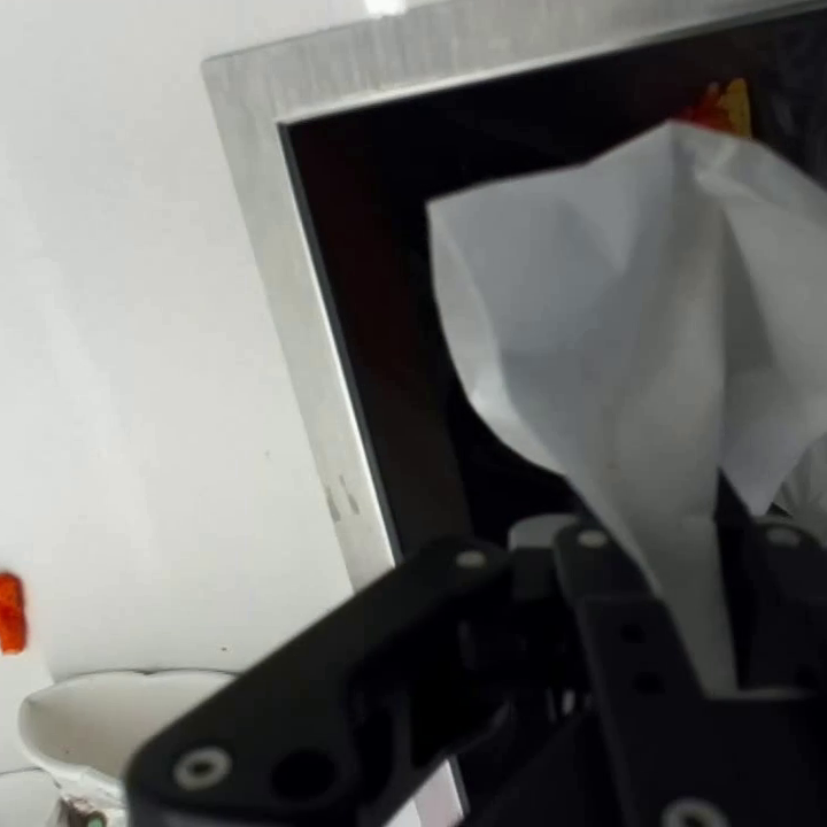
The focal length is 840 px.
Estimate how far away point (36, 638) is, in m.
0.30
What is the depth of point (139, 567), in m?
0.28
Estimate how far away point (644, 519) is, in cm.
14.7
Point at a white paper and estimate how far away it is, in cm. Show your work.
Location: (686, 317)
Edges: (559, 473), (806, 178)
Apparent size = √((806 − 559)² + (473 − 178)²) = 385 px
Actual size ≈ 6.7 cm
Distance = focal length × actual size ÷ apparent size = 840 × 6.7 ÷ 385 = 14.6 cm
